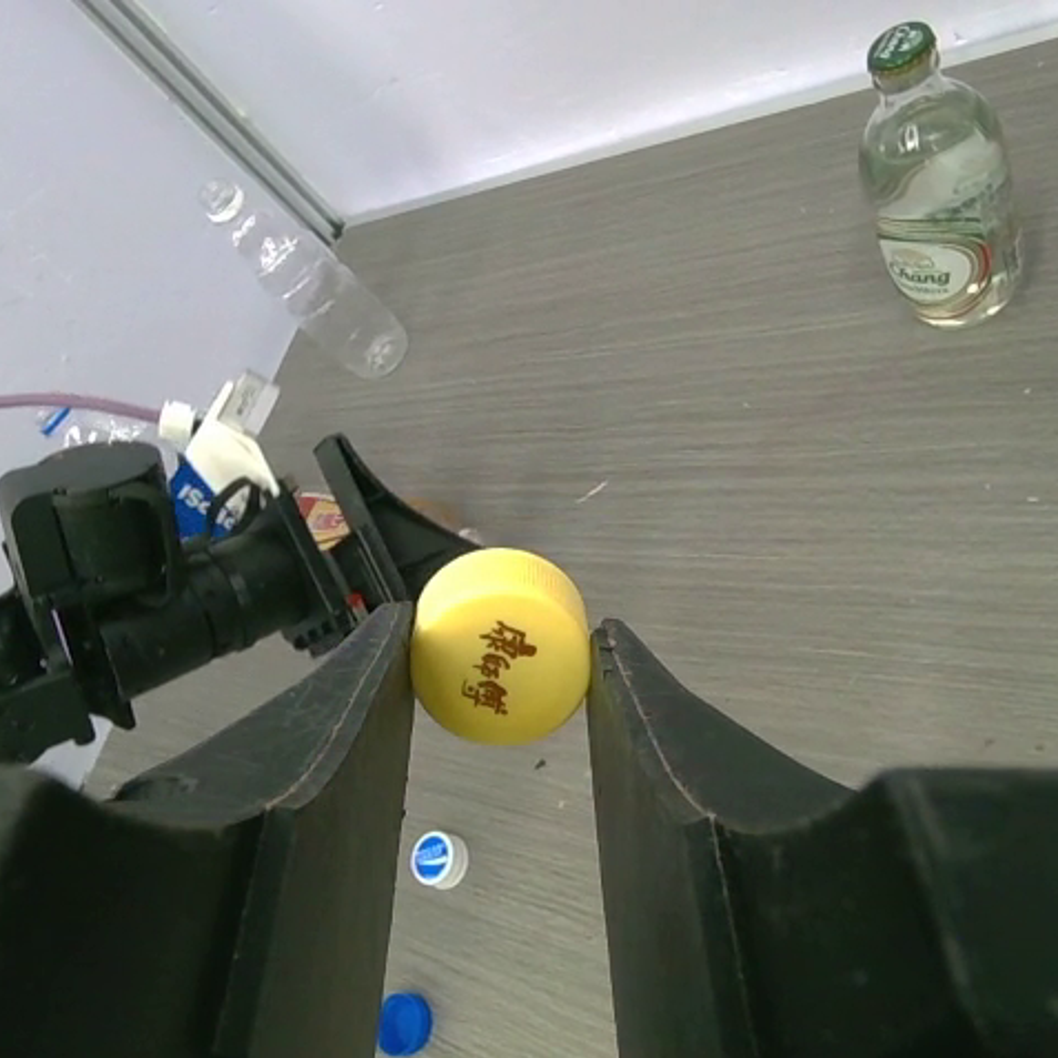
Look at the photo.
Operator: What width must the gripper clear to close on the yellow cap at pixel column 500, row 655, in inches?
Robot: Around 1.1 in, I'd say.
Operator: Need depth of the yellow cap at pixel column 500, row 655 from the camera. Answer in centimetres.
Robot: It's about 13.2 cm away.
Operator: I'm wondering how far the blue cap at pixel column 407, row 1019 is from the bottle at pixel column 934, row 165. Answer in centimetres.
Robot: About 50.5 cm.
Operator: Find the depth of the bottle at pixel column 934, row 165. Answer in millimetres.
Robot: It's 401 mm away.
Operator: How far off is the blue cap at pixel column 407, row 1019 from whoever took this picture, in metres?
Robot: It's roughly 0.463 m from the lens.
